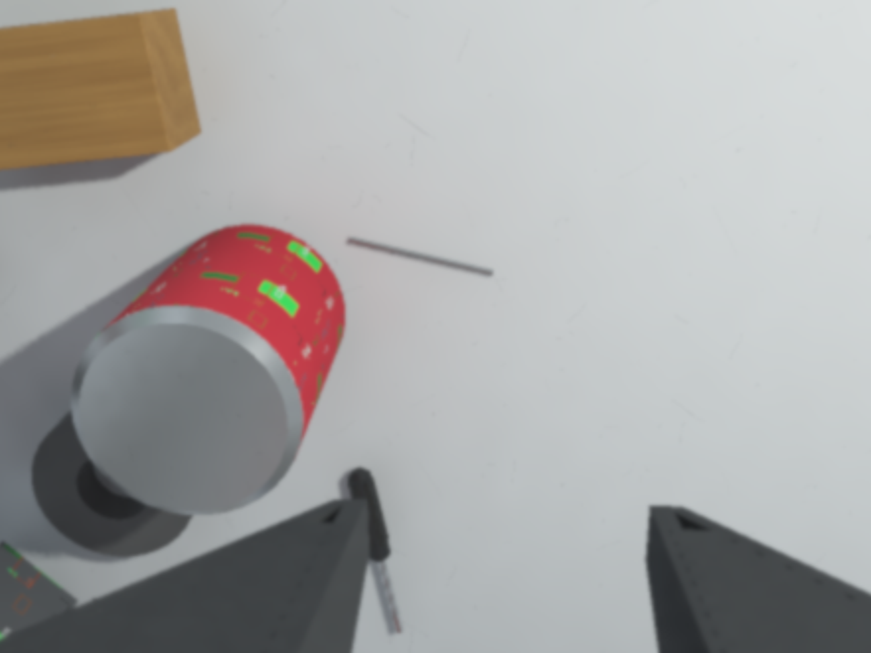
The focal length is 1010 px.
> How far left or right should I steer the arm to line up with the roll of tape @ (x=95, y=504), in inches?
Left 7 in.
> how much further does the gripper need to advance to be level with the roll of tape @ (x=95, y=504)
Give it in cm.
29 cm.
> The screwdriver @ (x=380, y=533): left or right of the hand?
Left.
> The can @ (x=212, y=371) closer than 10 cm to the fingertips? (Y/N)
N.
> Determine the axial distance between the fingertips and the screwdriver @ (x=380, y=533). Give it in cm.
29 cm.
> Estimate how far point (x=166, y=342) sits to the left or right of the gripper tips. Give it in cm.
Left 11 cm.
